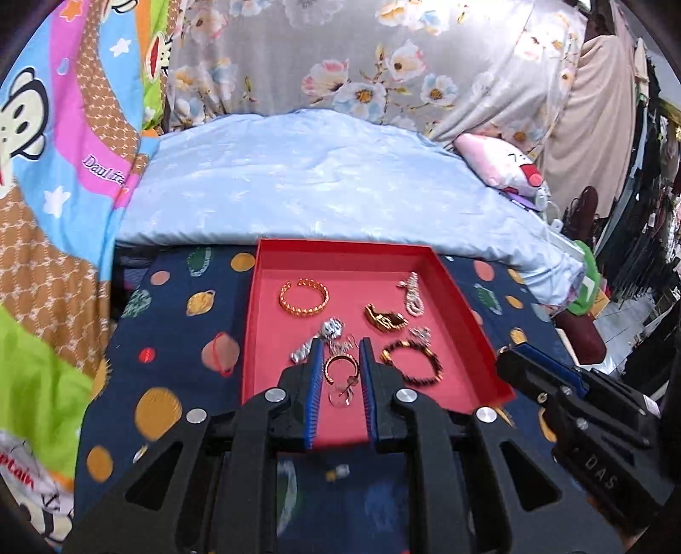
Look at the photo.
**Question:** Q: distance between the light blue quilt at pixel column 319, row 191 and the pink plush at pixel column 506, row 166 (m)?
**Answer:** 0.798 meters.

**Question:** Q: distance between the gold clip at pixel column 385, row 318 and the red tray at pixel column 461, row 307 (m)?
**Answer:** 0.095 meters.

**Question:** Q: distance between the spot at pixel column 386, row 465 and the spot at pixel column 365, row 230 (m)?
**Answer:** 0.316 meters.

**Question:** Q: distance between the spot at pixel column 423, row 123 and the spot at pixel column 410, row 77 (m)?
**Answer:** 0.234 meters.

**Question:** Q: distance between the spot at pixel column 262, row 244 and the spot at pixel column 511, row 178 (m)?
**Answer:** 0.956 meters.

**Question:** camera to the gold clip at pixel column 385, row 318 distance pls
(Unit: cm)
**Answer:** 30.0 centimeters.

